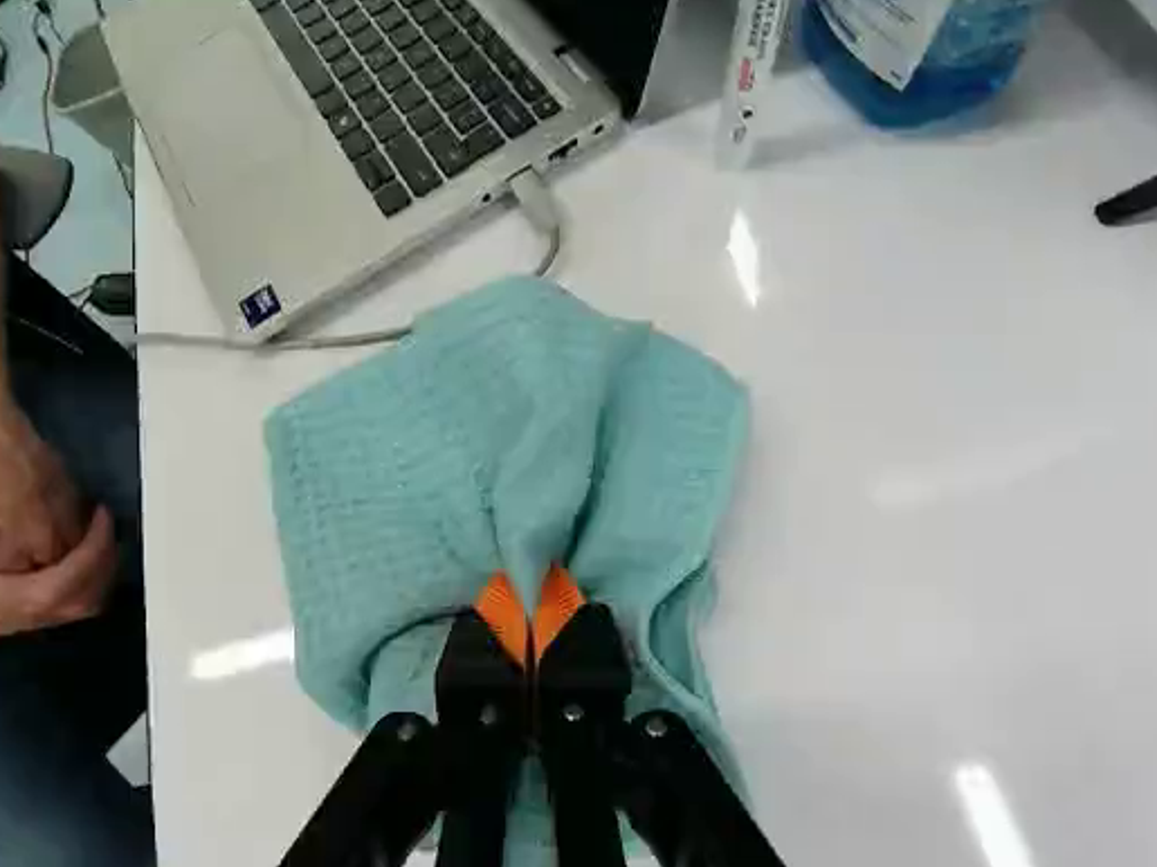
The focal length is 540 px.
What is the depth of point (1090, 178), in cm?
22.1
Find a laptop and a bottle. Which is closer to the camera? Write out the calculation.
Laptop: pixel (338, 95), depth ≈ 28.7 cm
Bottle: pixel (917, 23), depth ≈ 20.0 cm
Compare the depths: 20.0 < 28.7
Closer to the camera: bottle
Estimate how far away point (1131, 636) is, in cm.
17.7
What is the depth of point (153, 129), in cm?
30.4
